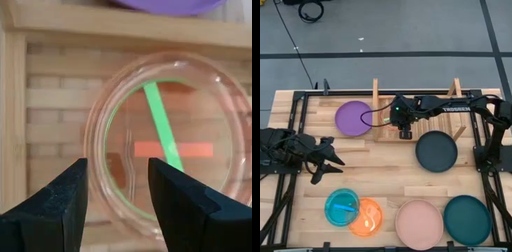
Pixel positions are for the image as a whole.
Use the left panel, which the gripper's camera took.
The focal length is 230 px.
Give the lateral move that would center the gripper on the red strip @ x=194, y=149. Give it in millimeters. Close to 73 millimeters to the right.
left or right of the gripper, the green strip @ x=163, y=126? Right.
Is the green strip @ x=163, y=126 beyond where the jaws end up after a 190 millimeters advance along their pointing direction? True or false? False
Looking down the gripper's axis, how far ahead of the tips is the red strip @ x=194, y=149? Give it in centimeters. 8.5 centimeters from the fingertips.
